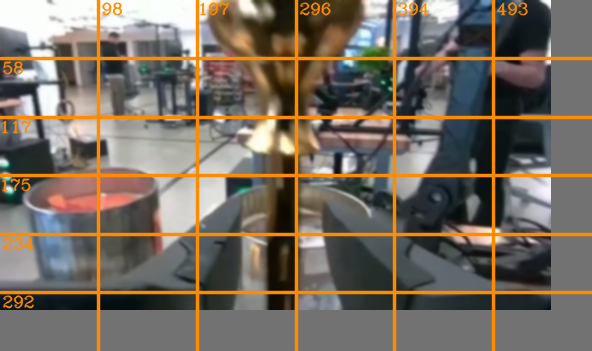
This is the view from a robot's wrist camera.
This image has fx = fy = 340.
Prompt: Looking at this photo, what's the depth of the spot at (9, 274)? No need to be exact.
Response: 6 feet

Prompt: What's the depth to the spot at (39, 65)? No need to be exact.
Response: 11 feet

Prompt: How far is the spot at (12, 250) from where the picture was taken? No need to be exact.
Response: 7 feet

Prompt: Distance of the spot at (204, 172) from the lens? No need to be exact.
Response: 12 feet

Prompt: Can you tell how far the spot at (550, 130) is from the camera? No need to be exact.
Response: 8 feet

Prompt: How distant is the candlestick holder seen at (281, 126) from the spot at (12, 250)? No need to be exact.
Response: 9 feet

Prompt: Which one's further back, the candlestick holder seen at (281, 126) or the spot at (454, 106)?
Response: the spot at (454, 106)

